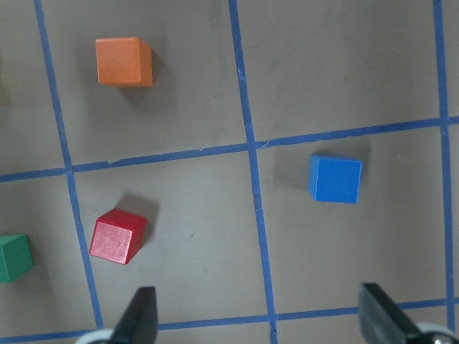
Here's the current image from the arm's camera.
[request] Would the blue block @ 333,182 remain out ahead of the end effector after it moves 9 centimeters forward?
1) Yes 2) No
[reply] 1) Yes
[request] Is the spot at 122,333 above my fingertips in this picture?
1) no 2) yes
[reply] 1) no
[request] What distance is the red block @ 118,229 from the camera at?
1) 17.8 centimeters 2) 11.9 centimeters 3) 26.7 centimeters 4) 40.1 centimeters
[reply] 4) 40.1 centimeters
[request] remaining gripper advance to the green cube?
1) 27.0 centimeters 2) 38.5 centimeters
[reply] 1) 27.0 centimeters
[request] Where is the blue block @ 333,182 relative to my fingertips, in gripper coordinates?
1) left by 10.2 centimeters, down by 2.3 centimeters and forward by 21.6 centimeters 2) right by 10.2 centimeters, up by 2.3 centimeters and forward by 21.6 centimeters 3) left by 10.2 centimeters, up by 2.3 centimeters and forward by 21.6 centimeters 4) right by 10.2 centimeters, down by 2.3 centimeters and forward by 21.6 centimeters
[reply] 2) right by 10.2 centimeters, up by 2.3 centimeters and forward by 21.6 centimeters
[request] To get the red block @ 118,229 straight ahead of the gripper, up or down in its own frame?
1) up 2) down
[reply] 2) down
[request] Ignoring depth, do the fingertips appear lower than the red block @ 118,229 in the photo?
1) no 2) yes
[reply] 2) yes
